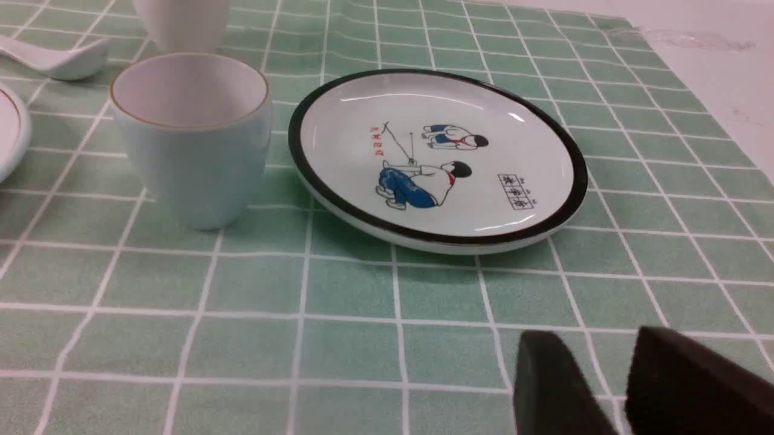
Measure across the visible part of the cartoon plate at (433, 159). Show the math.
True span ≈ 18.4 cm
Opposite edges: (289, 125), (582, 198)
Apparent span = √((582 − 289)² + (198 − 125)²) = 302 px
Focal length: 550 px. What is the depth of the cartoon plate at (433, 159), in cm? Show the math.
Distance from the camera = focal length × true span / apparent span = 550 × 18.4 / 302 = 33.5 cm
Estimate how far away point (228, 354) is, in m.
0.245
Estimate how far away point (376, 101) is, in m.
0.401
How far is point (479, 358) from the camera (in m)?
0.261
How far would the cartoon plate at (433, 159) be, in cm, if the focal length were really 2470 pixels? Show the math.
Distance from the camera = focal length × true span / apparent span = 2470 × 18.4 / 302 = 150.5 cm
